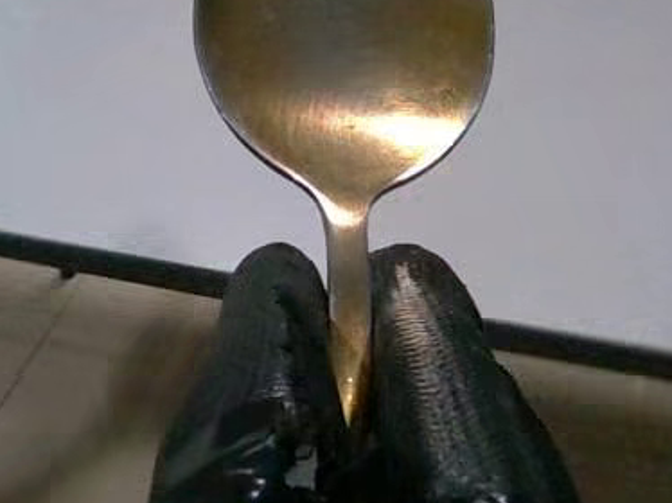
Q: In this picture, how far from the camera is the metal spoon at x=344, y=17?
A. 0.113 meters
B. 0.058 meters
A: A
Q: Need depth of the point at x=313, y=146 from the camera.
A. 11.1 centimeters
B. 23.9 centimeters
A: A
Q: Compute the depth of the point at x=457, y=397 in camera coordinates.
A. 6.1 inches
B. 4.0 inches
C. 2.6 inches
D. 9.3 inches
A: C
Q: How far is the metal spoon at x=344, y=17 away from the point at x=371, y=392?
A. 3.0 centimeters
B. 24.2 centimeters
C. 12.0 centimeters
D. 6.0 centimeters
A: D
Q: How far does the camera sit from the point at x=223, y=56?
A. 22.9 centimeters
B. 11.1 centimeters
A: B
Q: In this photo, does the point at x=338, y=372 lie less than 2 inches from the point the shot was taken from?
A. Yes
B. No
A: B
